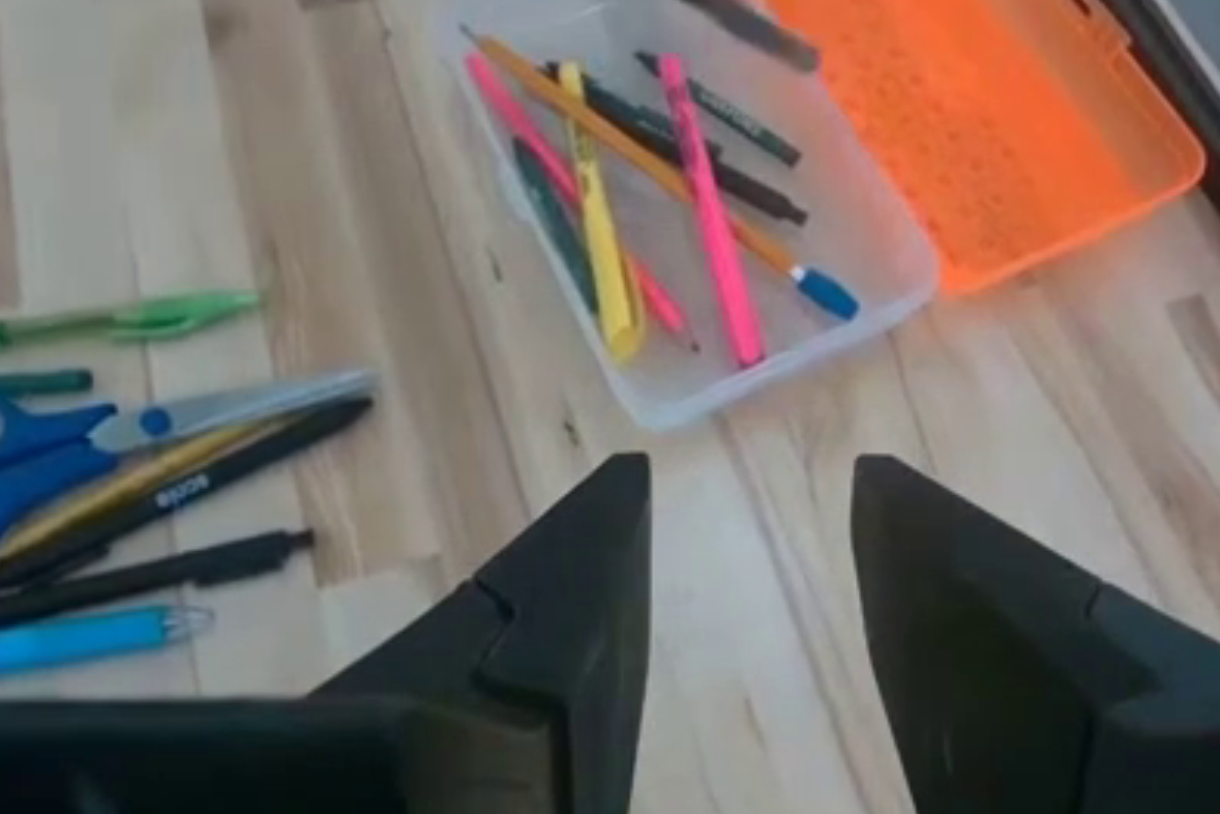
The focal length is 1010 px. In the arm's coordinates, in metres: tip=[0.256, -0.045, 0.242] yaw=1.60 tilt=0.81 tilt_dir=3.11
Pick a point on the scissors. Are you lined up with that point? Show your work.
Scissors: pixel (51, 452)
Where the gripper would land if it went straight down: (641, 707)
Error right in the picture ≈ -0.214 m
Error up in the picture ≈ 0.083 m
Picture right, in the arm's axes = (cos(yaw), sin(yaw)) = (cos(1.60), sin(1.60)) = (-0.029, 1.000)
Picture up, in the arm's axes = (-sin(yaw), cos(yaw)) = (-1.000, -0.029)
Move = error right · picture right + error up · picture up = -0.214 · (-0.029, 1.000) + 0.083 · (-1.000, -0.029) = (-0.077, -0.216) m
Goal = tip + move = (0.256, -0.045) + (-0.077, -0.216) = (0.179, -0.261) m
Distance to move = √((-0.077)² + (-0.216)²) = 0.229 m
Lined up (within 0.02 m)? 0.229 ≥ 0.02, so no
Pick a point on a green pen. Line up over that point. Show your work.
Green pen: pixel (153, 318)
Where the gripper would land if it went straight down: (641, 707)
Error right in the picture ≈ -0.189 m
Error up in the picture ≈ 0.139 m
Picture right, in the arm's axes = (cos(yaw), sin(yaw)) = (cos(1.60), sin(1.60)) = (-0.029, 1.000)
Picture up, in the arm's axes = (-sin(yaw), cos(yaw)) = (-1.000, -0.029)
Move = error right · picture right + error up · picture up = -0.189 · (-0.029, 1.000) + 0.139 · (-1.000, -0.029) = (-0.134, -0.193) m
Goal = tip + move = (0.256, -0.045) + (-0.134, -0.193) = (0.122, -0.238) m
Distance to move = √((-0.134)² + (-0.193)²) = 0.235 m
Lined up before moving (within 0.02 m)? 0.235 ≥ 0.02, so no
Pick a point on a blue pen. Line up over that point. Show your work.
Blue pen: pixel (113, 635)
Where the gripper would land if it went straight down: (641, 707)
Error right in the picture ≈ -0.177 m
Error up in the picture ≈ 0.020 m
Picture right, in the arm's axes = (cos(yaw), sin(yaw)) = (cos(1.60), sin(1.60)) = (-0.029, 1.000)
Picture up, in the arm's axes = (-sin(yaw), cos(yaw)) = (-1.000, -0.029)
Move = error right · picture right + error up · picture up = -0.177 · (-0.029, 1.000) + 0.020 · (-1.000, -0.029) = (-0.015, -0.178) m
Goal = tip + move = (0.256, -0.045) + (-0.015, -0.178) = (0.241, -0.223) m
Distance to move = √((-0.015)² + (-0.178)²) = 0.179 m
Lined up before moving (within 0.02 m)? 0.179 ≥ 0.02, so no
